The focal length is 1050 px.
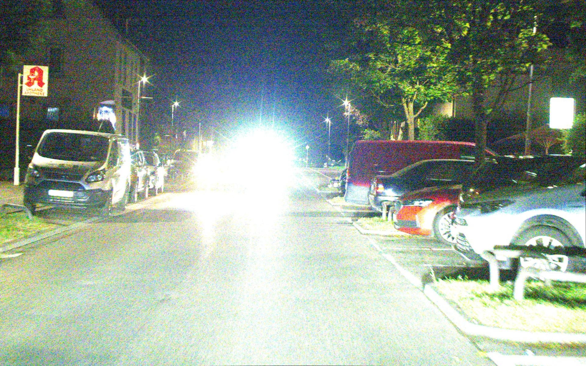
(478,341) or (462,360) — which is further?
(478,341)

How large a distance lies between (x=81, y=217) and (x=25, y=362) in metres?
15.5

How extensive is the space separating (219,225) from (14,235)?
5.90 meters

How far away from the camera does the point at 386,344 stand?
8273mm

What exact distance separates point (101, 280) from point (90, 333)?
11.4ft

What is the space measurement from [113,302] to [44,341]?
92.1 inches

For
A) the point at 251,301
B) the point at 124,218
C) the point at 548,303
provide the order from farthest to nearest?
the point at 124,218, the point at 251,301, the point at 548,303

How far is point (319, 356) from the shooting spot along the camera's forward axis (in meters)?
7.84

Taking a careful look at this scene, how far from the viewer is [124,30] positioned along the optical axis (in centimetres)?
5552

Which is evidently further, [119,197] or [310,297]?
[119,197]

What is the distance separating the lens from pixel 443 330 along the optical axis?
8810 mm

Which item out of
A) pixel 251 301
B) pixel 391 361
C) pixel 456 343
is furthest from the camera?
pixel 251 301

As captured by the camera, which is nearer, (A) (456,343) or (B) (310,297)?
(A) (456,343)

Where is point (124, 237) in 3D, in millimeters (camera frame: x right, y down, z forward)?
(-2870, 998, 18003)

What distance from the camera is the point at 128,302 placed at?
10.7m

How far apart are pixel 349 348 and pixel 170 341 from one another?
147 centimetres

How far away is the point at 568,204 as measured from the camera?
11.6m

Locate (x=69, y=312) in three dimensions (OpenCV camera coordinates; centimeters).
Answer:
(-207, 124, 978)

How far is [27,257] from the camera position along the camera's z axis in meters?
14.6

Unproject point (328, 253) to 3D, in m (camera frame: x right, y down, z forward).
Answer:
(0.57, 1.12, 15.76)

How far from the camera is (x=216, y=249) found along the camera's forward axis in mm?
16550

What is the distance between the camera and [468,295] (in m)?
10.1

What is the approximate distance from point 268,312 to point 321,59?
1379 inches
